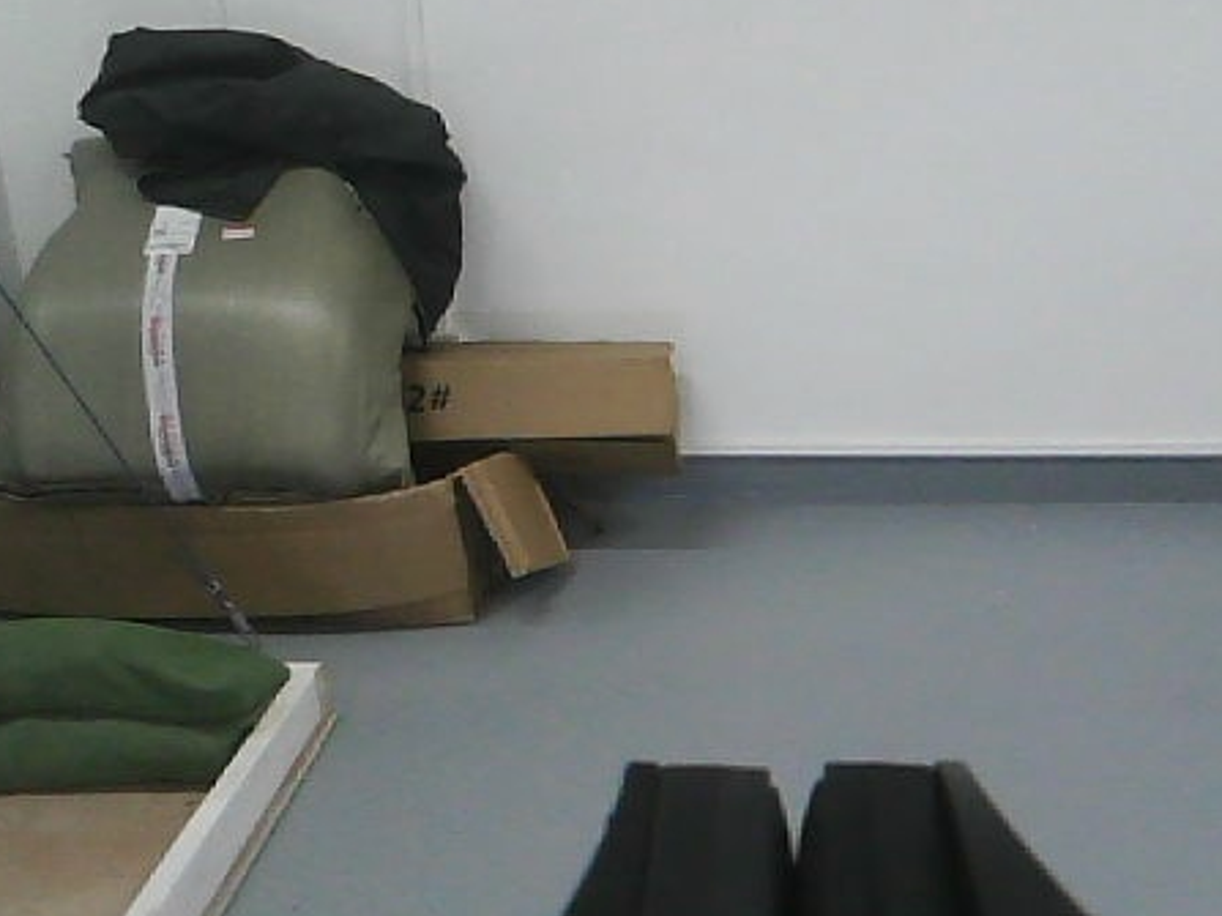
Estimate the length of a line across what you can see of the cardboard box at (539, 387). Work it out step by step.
Actual size ≈ 23.5 cm
Edge pixels: (539, 343), (539, 468)
Size in the image = 468 - 343 = 125 px
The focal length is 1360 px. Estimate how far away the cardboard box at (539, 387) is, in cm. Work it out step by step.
Distance = focal length × actual size / size in the image = 1360 × 23.5 / 125 = 255.7 cm
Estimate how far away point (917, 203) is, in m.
2.527
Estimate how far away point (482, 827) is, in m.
1.695
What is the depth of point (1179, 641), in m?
2.177
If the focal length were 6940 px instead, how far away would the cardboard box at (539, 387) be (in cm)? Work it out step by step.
Distance = focal length × actual size / size in the image = 6940 × 23.5 / 125 = 1304.7 cm
